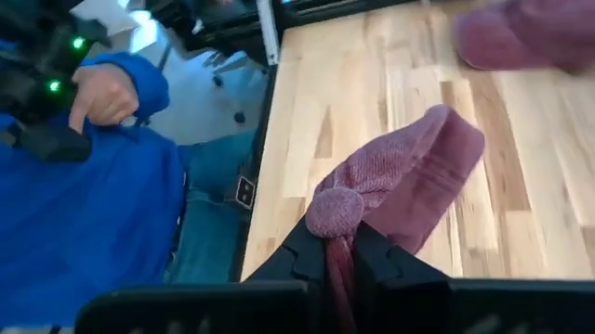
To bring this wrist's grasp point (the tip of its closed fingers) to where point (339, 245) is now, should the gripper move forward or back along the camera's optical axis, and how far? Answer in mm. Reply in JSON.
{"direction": "back", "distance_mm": 30}

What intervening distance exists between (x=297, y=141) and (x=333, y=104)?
0.098 m

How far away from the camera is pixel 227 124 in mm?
1987

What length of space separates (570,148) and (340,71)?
15.07 inches

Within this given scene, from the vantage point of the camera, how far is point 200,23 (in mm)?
779

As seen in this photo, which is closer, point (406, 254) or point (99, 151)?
point (406, 254)

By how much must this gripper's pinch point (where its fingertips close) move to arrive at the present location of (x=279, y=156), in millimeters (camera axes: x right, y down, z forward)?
(-55, -40, 446)

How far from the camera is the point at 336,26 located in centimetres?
66.3

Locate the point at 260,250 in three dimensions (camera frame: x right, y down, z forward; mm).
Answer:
(-69, 133, 486)

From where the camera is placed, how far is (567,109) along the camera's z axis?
0.421 m

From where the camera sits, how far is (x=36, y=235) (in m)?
0.463

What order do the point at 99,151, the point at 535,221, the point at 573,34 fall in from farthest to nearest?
the point at 99,151, the point at 573,34, the point at 535,221

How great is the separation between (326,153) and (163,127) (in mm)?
2033

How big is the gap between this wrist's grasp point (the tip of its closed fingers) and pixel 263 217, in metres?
0.414

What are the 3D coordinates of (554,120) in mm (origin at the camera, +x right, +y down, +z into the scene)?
(355, -68, 421)

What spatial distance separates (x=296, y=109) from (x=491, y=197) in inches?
14.26

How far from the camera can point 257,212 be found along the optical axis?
0.517 meters

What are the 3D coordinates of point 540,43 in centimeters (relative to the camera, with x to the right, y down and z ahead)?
(35.7, -18.8, 44.8)

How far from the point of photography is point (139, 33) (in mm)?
3052

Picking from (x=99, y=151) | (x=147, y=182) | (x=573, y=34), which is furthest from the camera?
(x=147, y=182)

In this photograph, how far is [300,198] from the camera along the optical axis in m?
0.502

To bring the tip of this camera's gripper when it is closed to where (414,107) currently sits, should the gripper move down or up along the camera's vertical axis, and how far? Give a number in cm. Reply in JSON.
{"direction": "up", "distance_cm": 12.1}

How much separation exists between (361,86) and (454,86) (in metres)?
0.158

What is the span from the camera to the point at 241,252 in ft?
1.625

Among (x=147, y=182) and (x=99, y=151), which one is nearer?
(x=99, y=151)

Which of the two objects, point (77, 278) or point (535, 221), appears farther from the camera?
point (77, 278)

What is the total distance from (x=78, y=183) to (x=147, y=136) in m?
0.176
